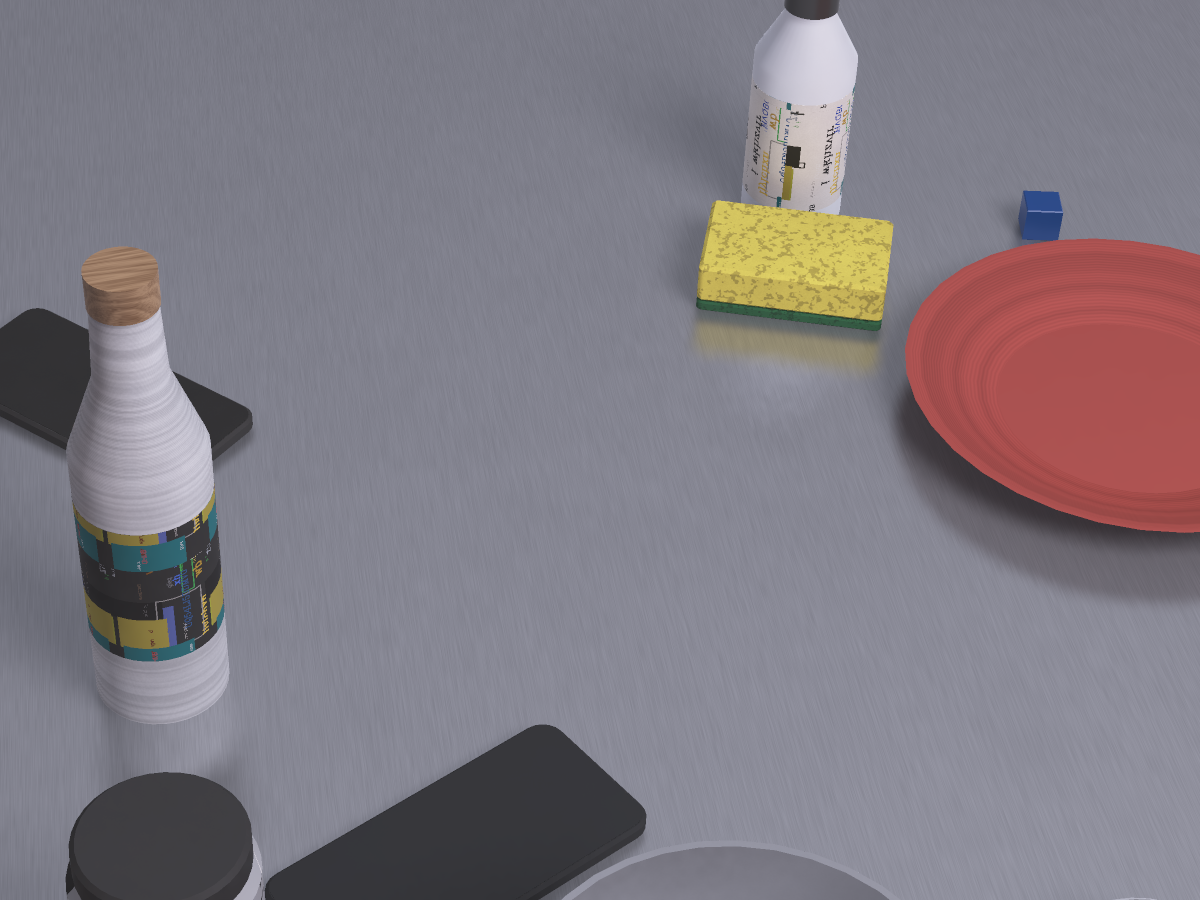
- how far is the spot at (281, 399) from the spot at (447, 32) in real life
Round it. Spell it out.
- thirty-seven centimetres
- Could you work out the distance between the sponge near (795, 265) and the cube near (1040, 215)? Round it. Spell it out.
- sixteen centimetres
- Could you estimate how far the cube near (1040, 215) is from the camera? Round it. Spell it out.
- one hundred forty-three centimetres
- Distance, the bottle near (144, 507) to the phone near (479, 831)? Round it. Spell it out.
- twenty centimetres
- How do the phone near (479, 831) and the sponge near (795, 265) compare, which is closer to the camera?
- the phone
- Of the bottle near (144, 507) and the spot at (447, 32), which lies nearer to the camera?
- the bottle near (144, 507)
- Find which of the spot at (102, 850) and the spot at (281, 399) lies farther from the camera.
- the spot at (281, 399)
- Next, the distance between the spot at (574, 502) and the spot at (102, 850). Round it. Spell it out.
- forty centimetres
